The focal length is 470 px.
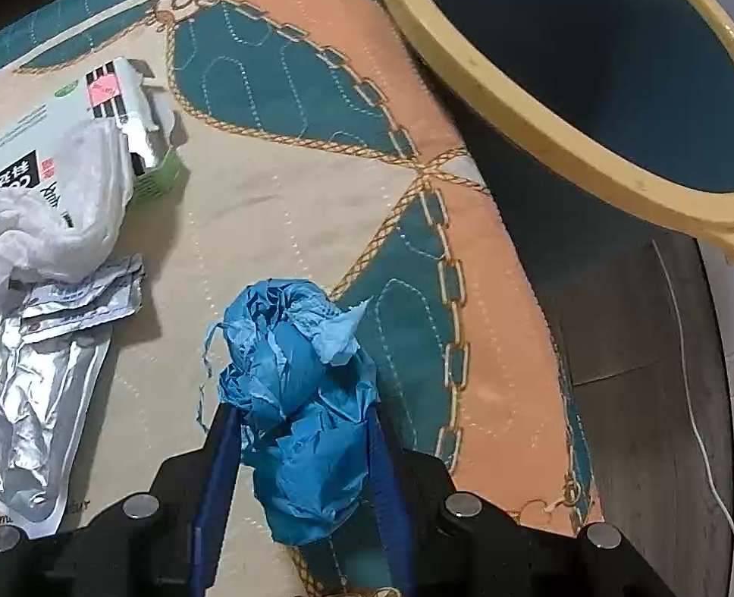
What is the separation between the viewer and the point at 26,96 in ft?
0.615

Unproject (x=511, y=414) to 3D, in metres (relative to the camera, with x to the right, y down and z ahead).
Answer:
(0.051, 0.040, 0.155)

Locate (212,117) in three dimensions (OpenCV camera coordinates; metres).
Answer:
(-0.065, -0.079, 0.183)

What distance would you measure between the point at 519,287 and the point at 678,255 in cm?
40.9

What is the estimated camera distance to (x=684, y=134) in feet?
0.890

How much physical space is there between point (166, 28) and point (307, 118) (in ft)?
0.340

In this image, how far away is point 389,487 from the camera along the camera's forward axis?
0.299 feet

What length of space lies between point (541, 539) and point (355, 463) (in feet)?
0.183

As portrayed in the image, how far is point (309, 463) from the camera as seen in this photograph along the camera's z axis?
0.111 meters

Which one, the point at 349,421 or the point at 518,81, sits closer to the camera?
the point at 349,421

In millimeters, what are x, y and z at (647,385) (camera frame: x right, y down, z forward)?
(286, 84, 403)

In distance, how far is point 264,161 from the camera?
17.7cm

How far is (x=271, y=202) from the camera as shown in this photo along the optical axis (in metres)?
0.172

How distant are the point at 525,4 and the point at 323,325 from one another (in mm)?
329

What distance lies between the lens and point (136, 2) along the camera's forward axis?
0.197m

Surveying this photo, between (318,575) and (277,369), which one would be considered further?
(318,575)

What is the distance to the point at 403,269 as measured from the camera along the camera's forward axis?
0.164 meters

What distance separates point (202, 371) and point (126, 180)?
0.250 ft

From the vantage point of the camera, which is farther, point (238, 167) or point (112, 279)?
point (238, 167)

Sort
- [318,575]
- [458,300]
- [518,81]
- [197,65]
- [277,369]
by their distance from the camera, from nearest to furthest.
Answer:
[277,369]
[318,575]
[458,300]
[197,65]
[518,81]

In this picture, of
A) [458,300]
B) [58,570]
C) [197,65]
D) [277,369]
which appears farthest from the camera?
[197,65]

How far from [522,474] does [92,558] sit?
136 mm

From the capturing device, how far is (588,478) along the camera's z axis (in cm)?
15.3
